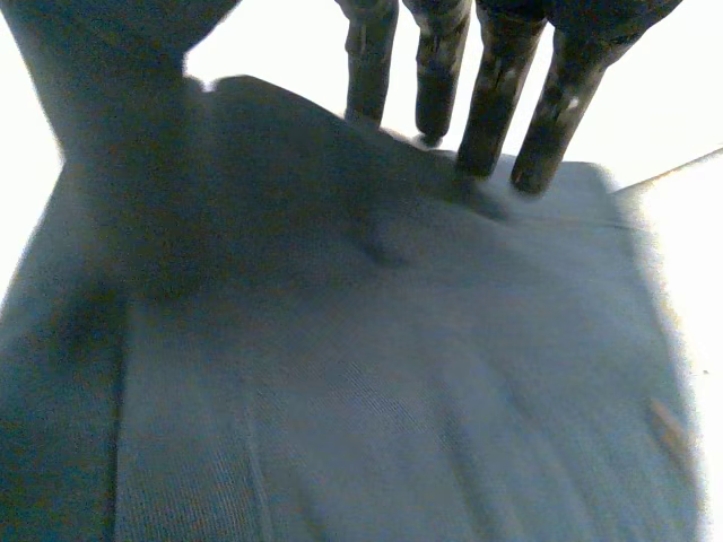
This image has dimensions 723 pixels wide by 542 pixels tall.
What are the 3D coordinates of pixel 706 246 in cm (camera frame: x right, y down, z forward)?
(53.3, -3.2, 67.3)

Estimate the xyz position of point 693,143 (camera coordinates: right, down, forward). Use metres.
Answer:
(0.558, -0.205, 0.733)

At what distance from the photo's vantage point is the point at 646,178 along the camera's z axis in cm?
79.5

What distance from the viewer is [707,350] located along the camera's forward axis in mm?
605

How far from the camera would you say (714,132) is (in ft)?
2.344

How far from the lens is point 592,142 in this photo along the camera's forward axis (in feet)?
2.464

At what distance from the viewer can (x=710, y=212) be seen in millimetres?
695

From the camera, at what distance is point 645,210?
0.773 meters

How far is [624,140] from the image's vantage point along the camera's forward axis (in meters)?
0.736

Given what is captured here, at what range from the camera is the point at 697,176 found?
74.0cm

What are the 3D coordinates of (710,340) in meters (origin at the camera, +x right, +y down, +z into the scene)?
(0.486, 0.101, 0.608)

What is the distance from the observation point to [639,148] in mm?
746
